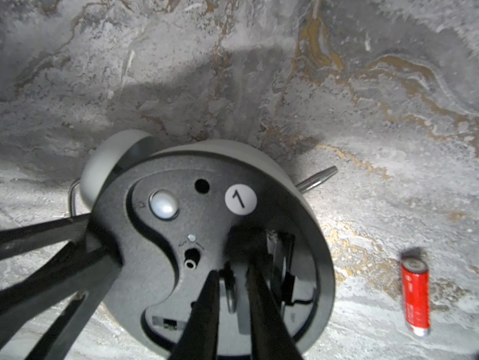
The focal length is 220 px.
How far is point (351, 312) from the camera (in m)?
0.163
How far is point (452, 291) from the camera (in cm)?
14.7
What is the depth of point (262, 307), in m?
0.069
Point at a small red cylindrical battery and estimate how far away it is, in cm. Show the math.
Position in the image: (413, 267)
Endpoints: (414, 258), (416, 334)
Apparent size = √((416 - 414)² + (334 - 258)²) = 76 px
Actual size ≈ 5.0 cm
Distance from the camera = focal length · actual size / apparent size = 220 · 5.0 / 76 = 14.5 cm
